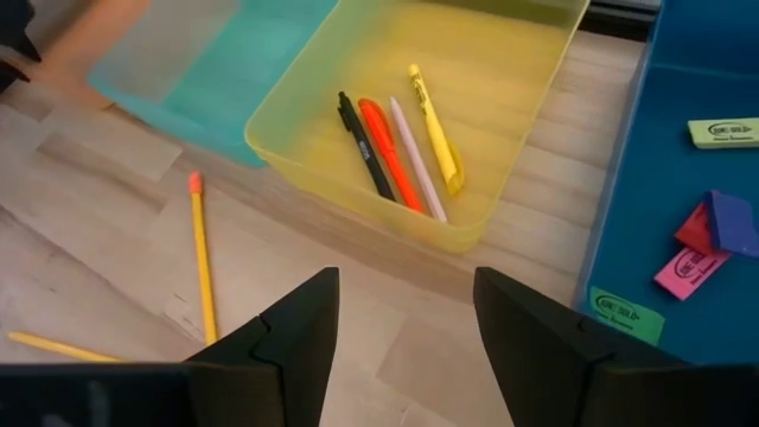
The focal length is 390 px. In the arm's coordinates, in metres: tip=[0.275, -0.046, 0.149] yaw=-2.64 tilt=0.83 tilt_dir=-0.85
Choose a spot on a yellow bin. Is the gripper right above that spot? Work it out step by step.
Yellow bin: pixel (355, 71)
Going straight down, the gripper lands at: (453, 348)
Gap right in the image ~ -0.071 m
Gap up in the image ~ 0.253 m
Image right, in the arm's axes = (cos(yaw), sin(yaw)) = (cos(-2.64), sin(-2.64)) = (-0.877, -0.481)
Image up, in the arm's axes = (-sin(yaw), cos(yaw)) = (0.481, -0.877)
Move = gap right * image right + gap up * image up = -0.071 * (-0.877, -0.481) + 0.253 * (0.481, -0.877) = (0.184, -0.188) m
Target = tip + move = (0.275, -0.046) + (0.184, -0.188) = (0.459, -0.234) m
Distance to move = sqrt(0.184**2 + (-0.188)**2) = 0.263 m
Lined up (within 0.02 m)? 0.263 >= 0.02, so no
